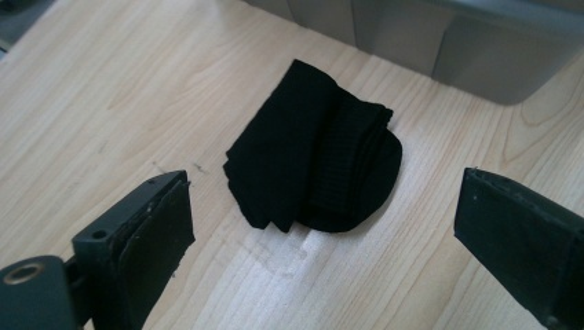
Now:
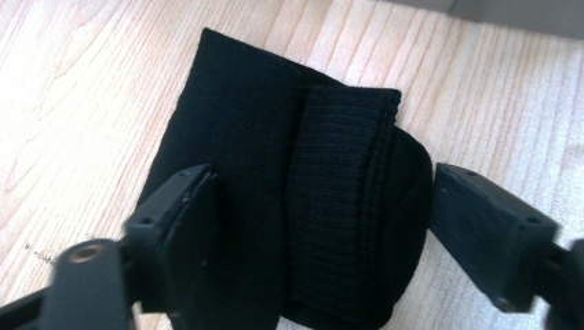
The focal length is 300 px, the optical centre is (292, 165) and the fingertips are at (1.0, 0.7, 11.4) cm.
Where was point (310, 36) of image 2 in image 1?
[351, 76]
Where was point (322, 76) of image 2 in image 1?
[354, 96]
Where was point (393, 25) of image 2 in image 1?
[400, 78]
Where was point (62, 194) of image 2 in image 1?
[183, 137]
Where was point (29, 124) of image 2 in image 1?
[173, 95]
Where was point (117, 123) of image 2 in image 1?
[227, 102]
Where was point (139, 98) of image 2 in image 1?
[243, 91]
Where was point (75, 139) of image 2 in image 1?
[198, 107]
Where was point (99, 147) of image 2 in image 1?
[212, 114]
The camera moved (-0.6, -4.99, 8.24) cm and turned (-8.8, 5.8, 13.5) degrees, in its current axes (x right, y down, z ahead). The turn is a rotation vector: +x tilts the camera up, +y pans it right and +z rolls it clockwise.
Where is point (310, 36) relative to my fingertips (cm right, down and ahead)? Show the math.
Same point in image 1: (351, 76)
Lens distortion: small
Corrected for the turn = (351, 76) rotated by (8.8, -5.8, -13.5) degrees = (294, 16)
Disparity in y = 16 − 36 = -20 px
Pixels from centre = 16 − 165 = -149 px
Depth = (focal length × move down − pixels from centre × move ahead) ÷ disparity = (300 × (-4.99) − (-149) × 8.24) ÷ (-20) = (-1497 − (-1227.76)) ÷ (-20) = -269.24 ÷ (-20) = 13.5 cm
Right of the camera = (x − centre x) × depth ÷ focal length = (310 − 292) × 13.5 ÷ 300 = 0.8 cm
Down from the camera = (y − centre y) × depth ÷ focal length = (36 − 165) × 13.5 ÷ 300 = -5.8 cm
From the fingertips = (right, down, depth) − fingertips = (0.8, -5.8, 13.5) − (1.0, 0.7, 11.4) = (-0.2, -6.5, 2.1) cm
Is that point where the fingertips would close? no
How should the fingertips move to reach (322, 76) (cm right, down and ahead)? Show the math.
Same point in image 1: (354, 96)
Lens distortion: small
Corrected for the turn = (354, 96) rotated by (8.8, -5.8, -13.5) degrees = (302, 37)
Disparity in y = 37 − 76 = -39 px
Pixels from centre = 37 − 165 = -128 px
Depth = (focal length × move down − pixels from centre × move ahead) ÷ disparity = (300 × (-4.99) − (-128) × 8.24) ÷ (-39) = (-1497 − (-1054.72)) ÷ (-39) = -442.28 ÷ (-39) = 11.3 cm
Right of the camera = (x − centre x) × depth ÷ focal length = (322 − 292) × 11.3 ÷ 300 = 1.1 cm
Down from the camera = (y − centre y) × depth ÷ focal length = (76 − 165) × 11.3 ÷ 300 = -3.4 cm
From the fingertips = (right, down, depth) − fingertips = (1.1, -3.4, 11.3) − (1.0, 0.7, 11.4) = (0.1, -4.1, -0.1) cm
Is that point where the fingertips would close? no
